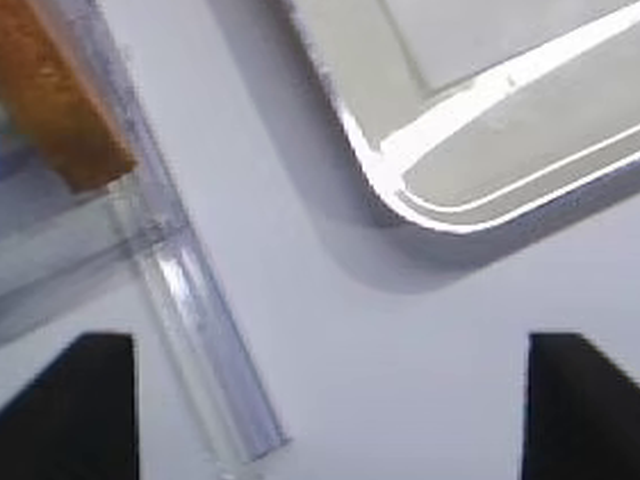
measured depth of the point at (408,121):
14.0 inches.
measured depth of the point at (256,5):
14.4 inches.
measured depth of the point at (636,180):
14.0 inches.
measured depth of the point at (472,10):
14.3 inches.
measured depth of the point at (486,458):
13.5 inches.
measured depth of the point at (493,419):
13.5 inches.
